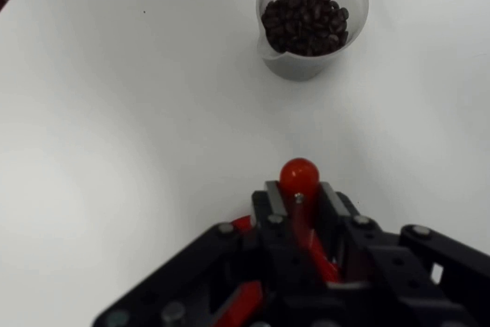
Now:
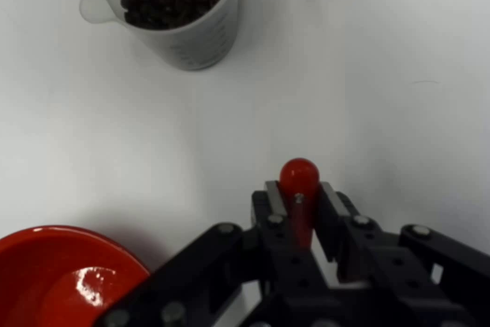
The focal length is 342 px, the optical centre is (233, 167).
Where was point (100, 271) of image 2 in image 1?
hidden
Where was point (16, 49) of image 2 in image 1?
[155, 92]
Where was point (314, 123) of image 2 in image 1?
[407, 102]
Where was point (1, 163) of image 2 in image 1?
[164, 185]
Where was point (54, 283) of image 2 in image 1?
hidden
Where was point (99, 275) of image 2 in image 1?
hidden
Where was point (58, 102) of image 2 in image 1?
[201, 127]
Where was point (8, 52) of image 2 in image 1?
[149, 95]
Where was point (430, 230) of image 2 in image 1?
on the gripper
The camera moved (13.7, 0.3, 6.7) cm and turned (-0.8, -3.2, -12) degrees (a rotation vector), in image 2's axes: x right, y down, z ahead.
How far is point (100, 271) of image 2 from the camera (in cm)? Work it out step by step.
Same point in image 1: hidden, so can't triangulate
Estimated depth: about 25.9 cm
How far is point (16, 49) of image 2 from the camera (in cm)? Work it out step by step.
Same point in image 1: (155, 92)
Lens distortion: small
With the camera's turn undone = (155, 92) rotated by (0.8, 3.2, 12) degrees = (192, 75)
Disparity in x = 192 - 16 = 176 px
Pixels from centre = 192 - 233 = -41 px
Depth = (focal length * move right - pixels from centre * move ahead) / disparity = (342 * 13.7 - (-41) * 6.7) / 176 = (4685.4 - (-274.7)) / 176 = 4960.1 / 176 = 28.2 cm
